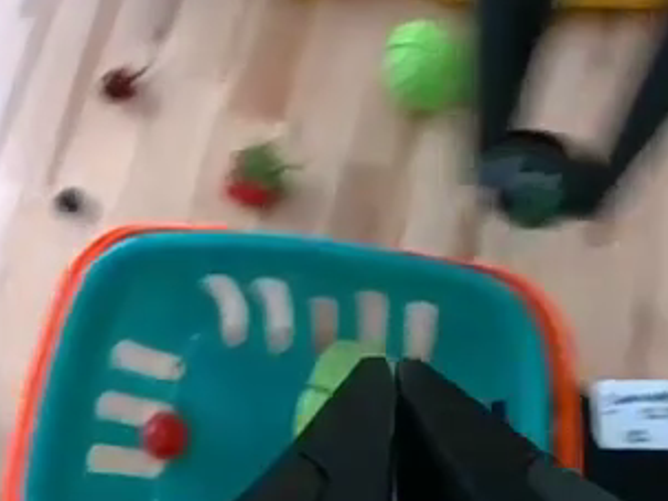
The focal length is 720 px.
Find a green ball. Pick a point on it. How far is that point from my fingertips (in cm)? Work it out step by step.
Where the fingertips would meet: at (403, 396), depth ≈ 11.0 cm
Green ball: at (424, 65), depth ≈ 40.9 cm
Ahead = object depth - fingertip depth = 40.9 - 11.0 = 29.9 cm
Right of the fingertips ≈ 4.0 cm
Down from the fingertips ≈ -13.7 cm
Straight-line distance = √(ahead² + right² + down²) = √(29.9² + 4.0² + (-13.7)²) = 33.1 cm
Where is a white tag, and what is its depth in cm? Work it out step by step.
Position in the image: (644, 409)
Edge pixels: (642, 380), (642, 449)
Size in pixels = 449 - 380 = 69 px
True size ≈ 3.5 cm
Distance = focal length · true size / size in pixels = 720 · 3.5 / 69 = 36.5 cm
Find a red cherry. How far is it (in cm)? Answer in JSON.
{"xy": [164, 431], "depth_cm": 38.2}
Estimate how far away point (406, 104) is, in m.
0.429
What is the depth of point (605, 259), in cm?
40.2
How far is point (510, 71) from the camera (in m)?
0.172
